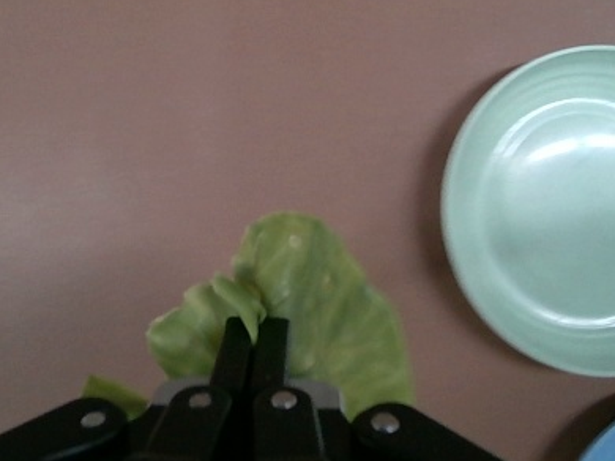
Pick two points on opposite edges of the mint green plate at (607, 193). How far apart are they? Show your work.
Actual size ≈ 19.6 cm
Edge pixels: (606, 46), (606, 374)
Size in pixels = 374 − 46 = 328 px
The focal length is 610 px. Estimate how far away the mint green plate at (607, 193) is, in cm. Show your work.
Depth = focal length × actual size ÷ size in pixels = 610 × 19.6 ÷ 328 = 36.5 cm
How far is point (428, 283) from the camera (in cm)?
38.3
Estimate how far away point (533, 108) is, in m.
0.383
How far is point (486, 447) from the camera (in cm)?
37.7
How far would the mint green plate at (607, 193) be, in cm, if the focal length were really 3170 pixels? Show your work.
Depth = focal length × actual size ÷ size in pixels = 3170 × 19.6 ÷ 328 = 189.4 cm
